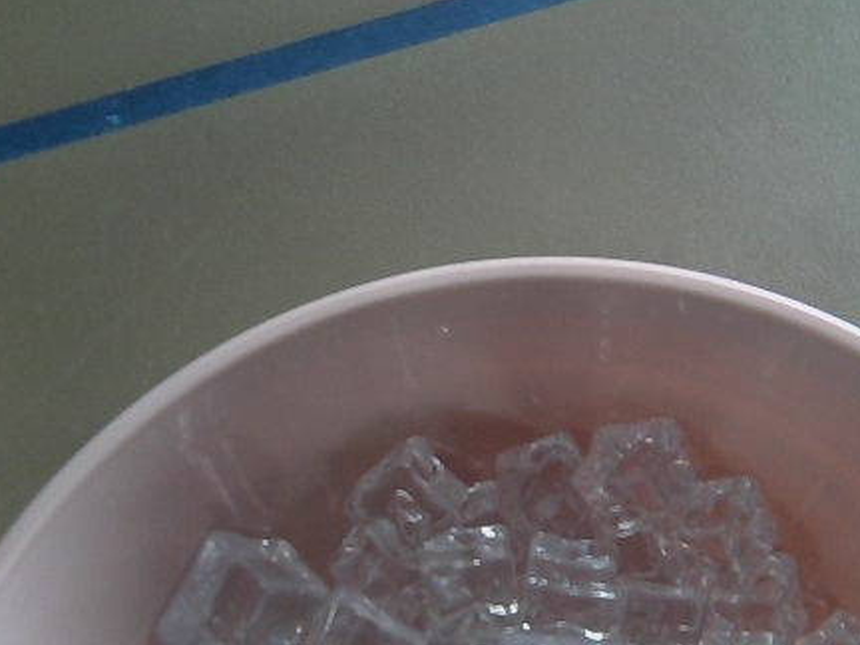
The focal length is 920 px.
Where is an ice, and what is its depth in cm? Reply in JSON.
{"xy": [249, 600], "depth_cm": 19.2}
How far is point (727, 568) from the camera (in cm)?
19.6
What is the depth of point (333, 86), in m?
0.251
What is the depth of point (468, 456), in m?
0.202
